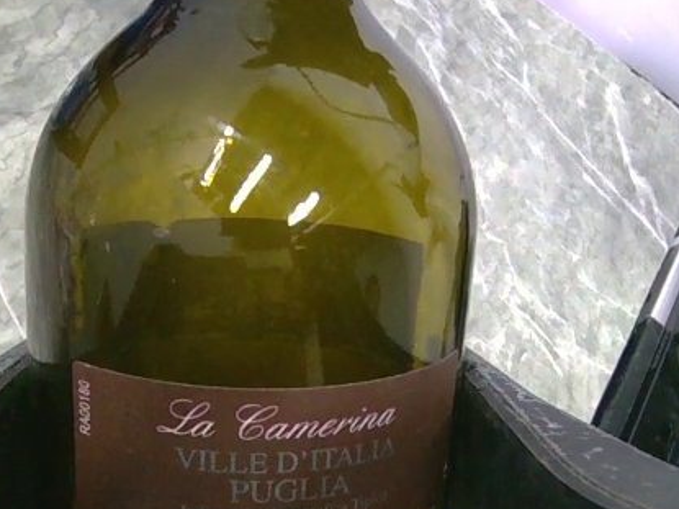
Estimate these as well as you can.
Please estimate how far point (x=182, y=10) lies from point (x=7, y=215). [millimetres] 223 millimetres
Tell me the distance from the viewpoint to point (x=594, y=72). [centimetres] 52.8 centimetres
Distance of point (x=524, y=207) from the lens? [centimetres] 41.8 centimetres
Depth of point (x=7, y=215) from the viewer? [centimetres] 28.8 centimetres
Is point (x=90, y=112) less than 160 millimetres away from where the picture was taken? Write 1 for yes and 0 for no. 1
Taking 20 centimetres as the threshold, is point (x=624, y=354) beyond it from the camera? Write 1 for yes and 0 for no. 1
